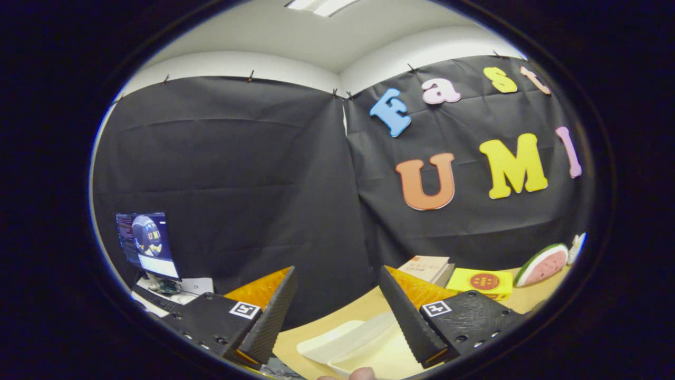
Along the camera's viewing axis, the surface at x=310, y=102 is 958 mm out.
The surface at x=443, y=96 lies at roughly 687 mm from the camera.
The surface at x=322, y=236 is at a depth of 907 mm.
Between the surface at x=324, y=67 and the surface at x=349, y=309, the one closer to the camera is the surface at x=349, y=309.
The real-world distance between the surface at x=401, y=211 and the surface at x=322, y=236 is approximately 468 mm.
The vector from the surface at x=443, y=96 to the surface at x=471, y=262 has a length of 1047 mm.
The real-world distance between the surface at x=349, y=309 and the surface at x=310, y=102 is approximately 1294 mm.
